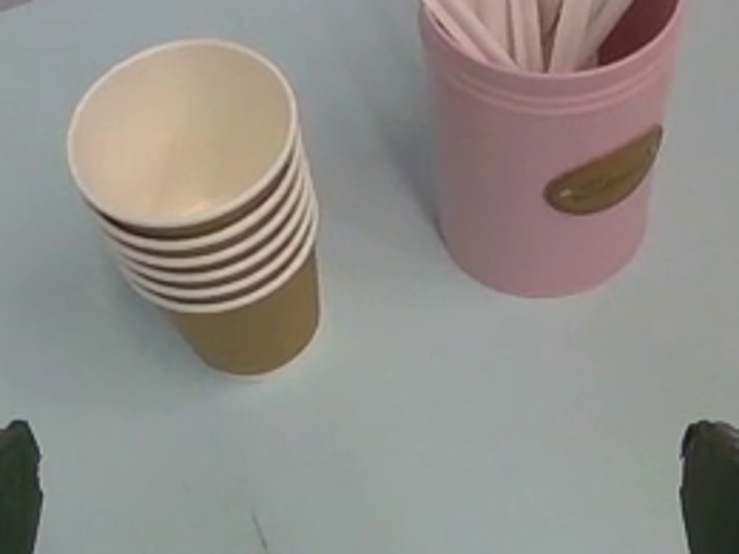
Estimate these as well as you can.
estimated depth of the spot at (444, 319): 53.5 cm
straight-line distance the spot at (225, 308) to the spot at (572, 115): 15.8 cm
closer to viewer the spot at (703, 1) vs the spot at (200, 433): the spot at (200, 433)
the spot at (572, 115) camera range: 42.8 cm
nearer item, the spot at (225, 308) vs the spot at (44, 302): the spot at (225, 308)
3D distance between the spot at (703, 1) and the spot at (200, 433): 36.7 cm
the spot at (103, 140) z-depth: 43.6 cm
